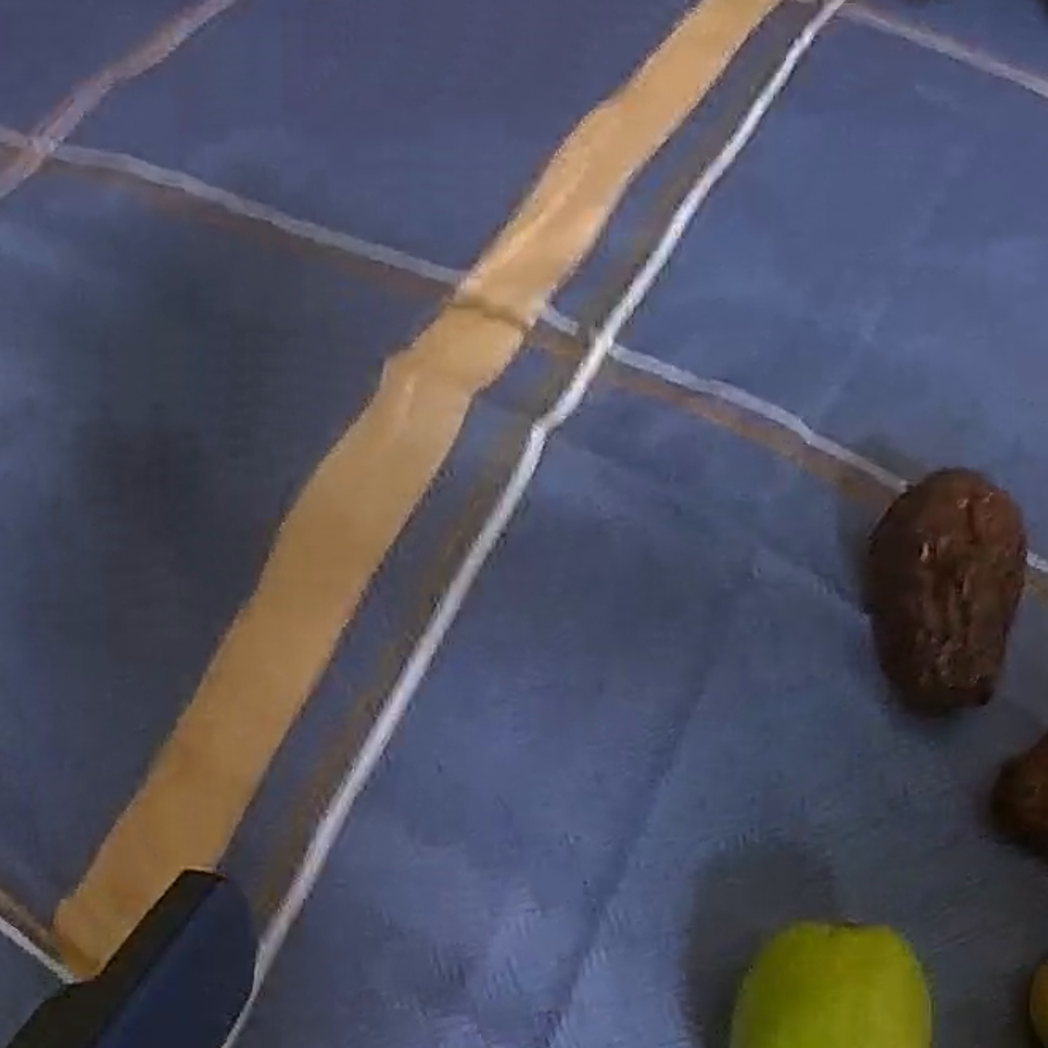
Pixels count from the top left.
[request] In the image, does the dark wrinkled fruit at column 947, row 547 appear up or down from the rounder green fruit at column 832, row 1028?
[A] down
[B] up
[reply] B
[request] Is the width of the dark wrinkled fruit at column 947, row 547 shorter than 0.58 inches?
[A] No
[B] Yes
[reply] A
